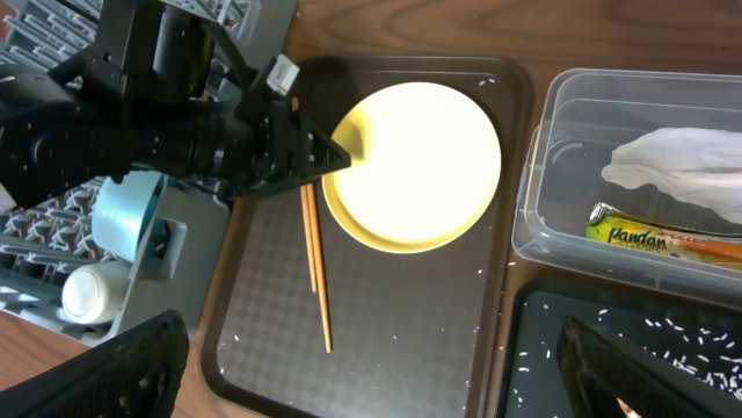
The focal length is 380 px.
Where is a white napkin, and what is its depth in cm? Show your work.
Position in the image: (684, 160)
Edges: (672, 195), (693, 128)
Apparent span = sqrt((693 - 672)^2 + (195 - 128)^2) = 70 px
Physical span ≈ 5.5 cm
Depth = focal length * physical span / apparent span = 380 * 5.5 / 70 = 29.9 cm
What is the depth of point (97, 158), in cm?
23.6
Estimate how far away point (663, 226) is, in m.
0.310
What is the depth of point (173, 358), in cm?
9.3
